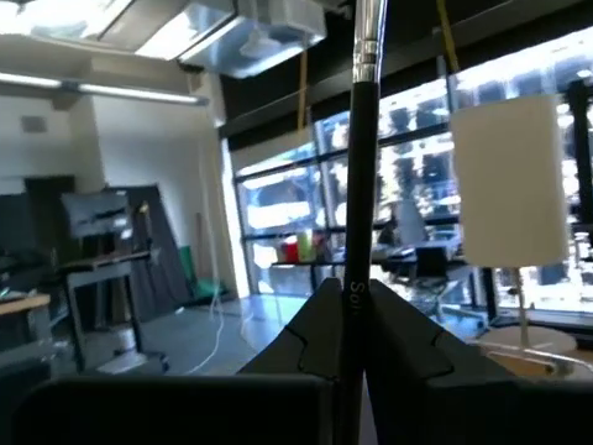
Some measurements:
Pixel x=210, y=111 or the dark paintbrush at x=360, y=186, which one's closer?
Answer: The dark paintbrush at x=360, y=186
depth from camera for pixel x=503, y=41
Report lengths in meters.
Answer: Around 2.727 meters
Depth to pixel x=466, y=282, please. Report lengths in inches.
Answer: Around 122.5 inches
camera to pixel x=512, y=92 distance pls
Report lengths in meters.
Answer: Around 2.774 meters
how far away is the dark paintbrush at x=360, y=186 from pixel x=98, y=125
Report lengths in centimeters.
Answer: Around 428.0 centimeters
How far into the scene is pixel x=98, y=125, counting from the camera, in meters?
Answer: Around 3.823 meters
